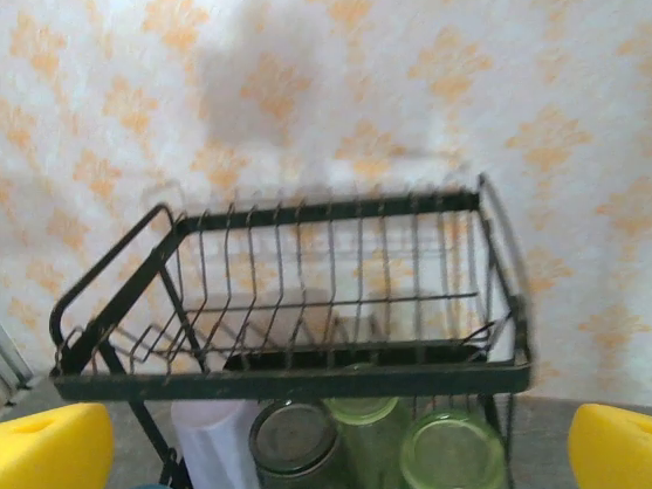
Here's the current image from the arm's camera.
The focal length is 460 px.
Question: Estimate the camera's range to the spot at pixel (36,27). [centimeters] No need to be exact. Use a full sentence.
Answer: Relative to the camera, the spot at pixel (36,27) sits at a depth of 41 centimeters.

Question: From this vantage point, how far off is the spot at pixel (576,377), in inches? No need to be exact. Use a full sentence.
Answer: The spot at pixel (576,377) is at a depth of 18 inches.

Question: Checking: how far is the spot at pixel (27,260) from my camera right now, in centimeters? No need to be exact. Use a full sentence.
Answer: From the viewpoint of this photo, the spot at pixel (27,260) is 57 centimeters away.

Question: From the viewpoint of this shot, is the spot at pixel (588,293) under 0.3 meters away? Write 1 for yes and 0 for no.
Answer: 0

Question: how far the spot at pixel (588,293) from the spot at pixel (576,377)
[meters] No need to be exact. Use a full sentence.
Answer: A string stretched from the spot at pixel (588,293) to the spot at pixel (576,377) would measure 0.11 meters.

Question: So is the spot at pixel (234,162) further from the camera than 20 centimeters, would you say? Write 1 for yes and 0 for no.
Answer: 1

